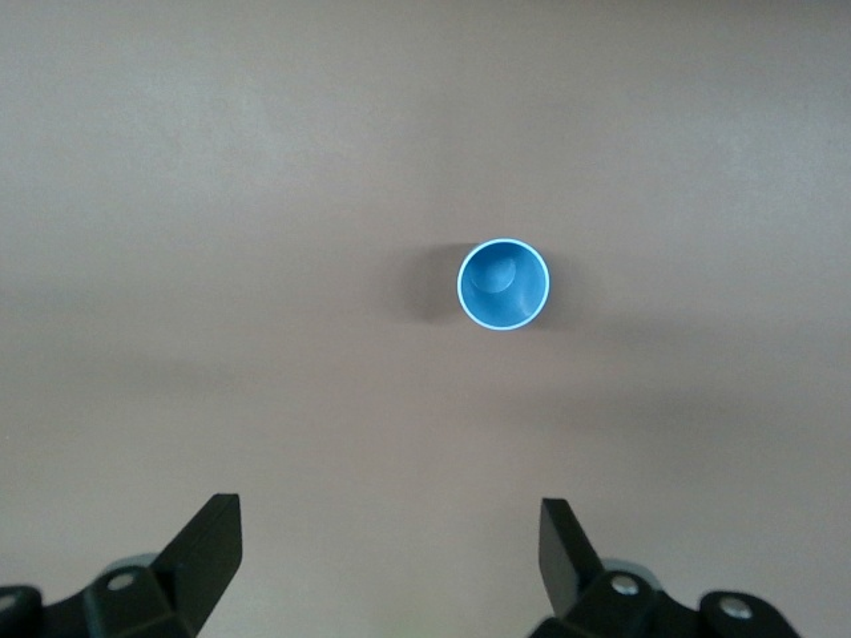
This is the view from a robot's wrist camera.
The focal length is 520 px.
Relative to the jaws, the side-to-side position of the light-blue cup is 4 inches to the right.
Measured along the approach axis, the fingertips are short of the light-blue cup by 15 inches.
